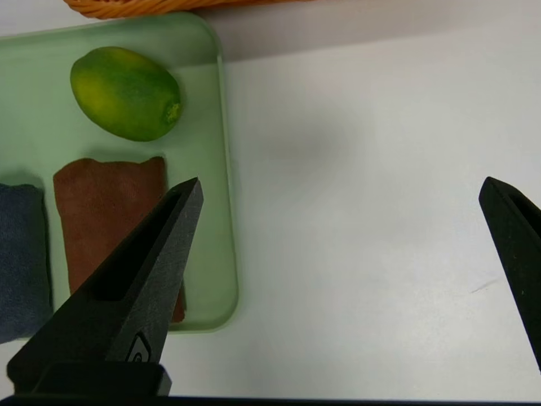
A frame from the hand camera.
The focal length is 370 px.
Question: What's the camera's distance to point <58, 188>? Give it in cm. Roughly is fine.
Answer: Around 29 cm.

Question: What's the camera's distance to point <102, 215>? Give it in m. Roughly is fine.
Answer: Close to 0.29 m.

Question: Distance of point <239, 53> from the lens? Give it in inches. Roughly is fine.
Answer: I'd say 13 in.

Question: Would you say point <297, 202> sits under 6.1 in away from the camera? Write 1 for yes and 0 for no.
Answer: 0

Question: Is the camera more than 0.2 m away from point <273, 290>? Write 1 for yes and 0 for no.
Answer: 1

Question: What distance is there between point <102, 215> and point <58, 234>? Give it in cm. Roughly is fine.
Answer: Straight line: 9 cm.

